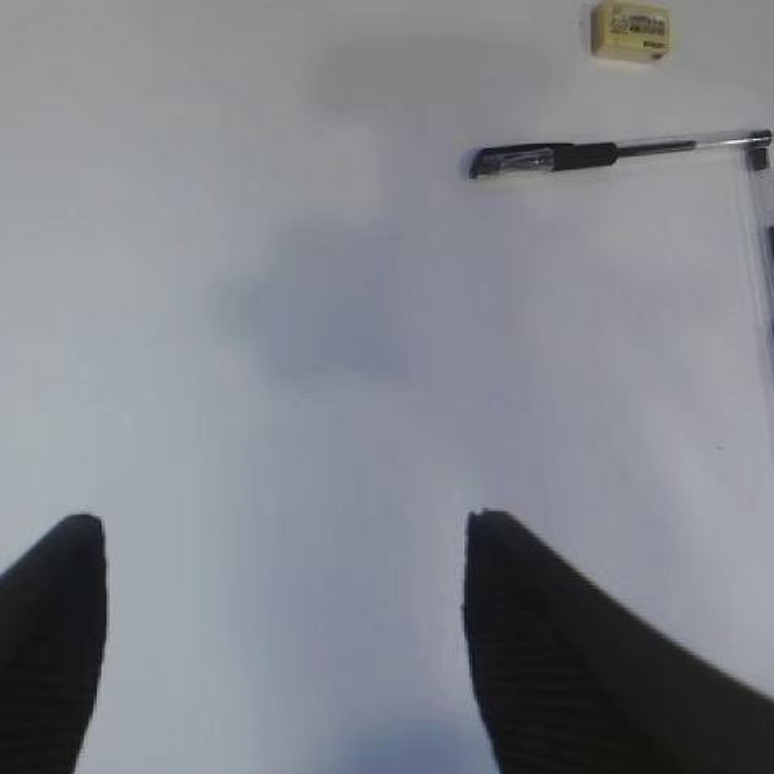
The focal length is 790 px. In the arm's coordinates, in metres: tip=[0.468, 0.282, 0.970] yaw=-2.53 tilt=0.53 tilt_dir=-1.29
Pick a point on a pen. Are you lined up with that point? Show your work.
Pen: at (539, 157)
Where the gripper would land: (187, 506)
Offset right in the picture ≈ 0.151 m
Offset up in the picture ≈ 0.152 m
Picture right, in the arm's axes = (cos(yaw), sin(yaw)) = (cos(-2.53), sin(-2.53)) = (-0.819, -0.574)
Picture up, in the arm's axes = (-sin(yaw), cos(yaw)) = (0.574, -0.819)
Move = offset right · picture right + offset up · picture up = 0.151 · (-0.819, -0.574) + 0.152 · (0.574, -0.819) = (-0.036, -0.211) m
Target = tip + move = (0.468, 0.282) + (-0.036, -0.211) = (0.432, 0.071) m
Distance to move = √((-0.036)² + (-0.211)²) = 0.214 m
Lined up (within 0.02 m)? 0.214 ≥ 0.02, so no
